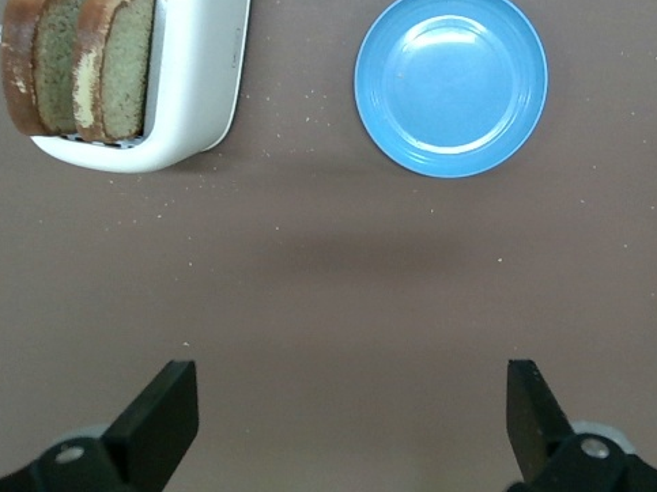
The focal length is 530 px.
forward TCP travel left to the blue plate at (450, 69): 40.3 cm
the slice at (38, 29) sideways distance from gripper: Left: 20.6 cm
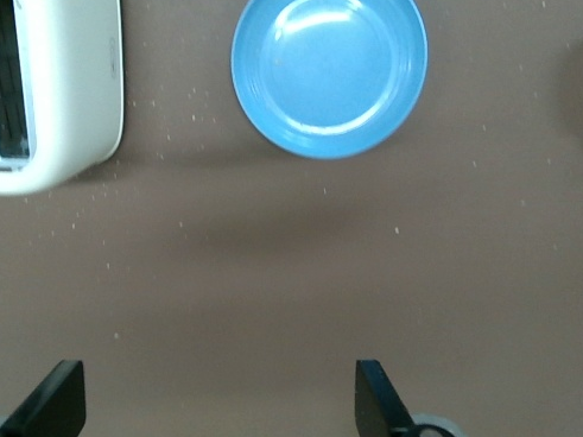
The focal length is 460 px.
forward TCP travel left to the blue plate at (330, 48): 33.3 cm
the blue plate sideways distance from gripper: Right: 9.3 cm
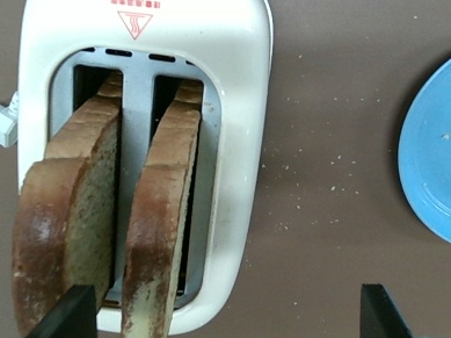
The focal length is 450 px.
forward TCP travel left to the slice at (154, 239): 0.6 cm
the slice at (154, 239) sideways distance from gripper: Left: 2.8 cm
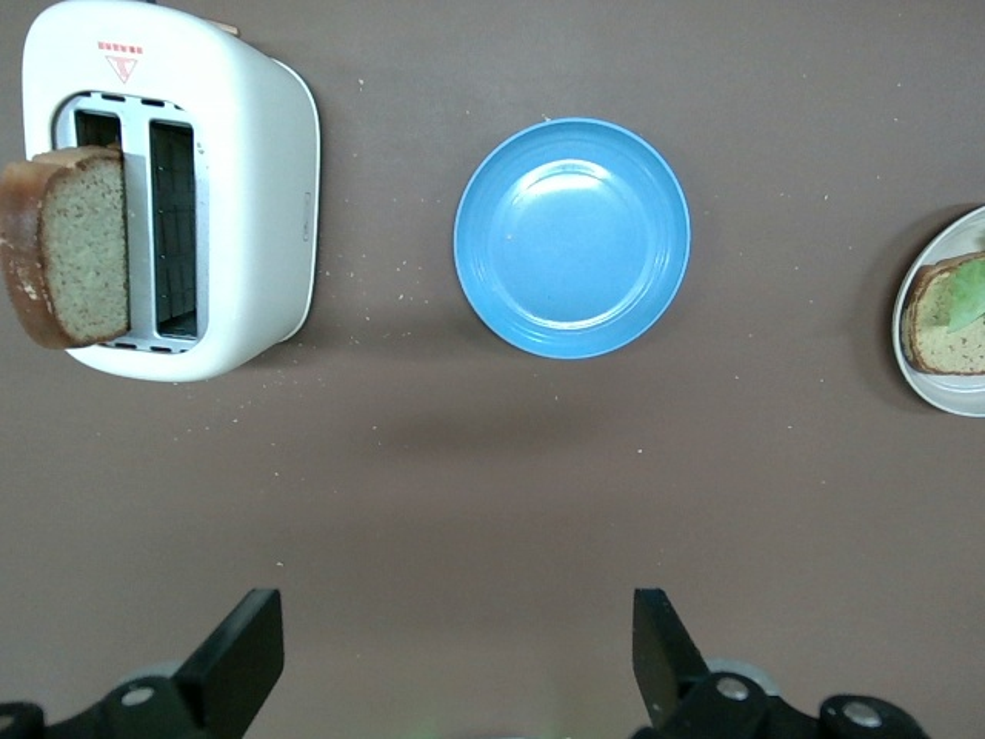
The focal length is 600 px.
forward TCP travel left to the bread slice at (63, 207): 15.2 cm
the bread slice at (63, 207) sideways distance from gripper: Left: 21.3 cm
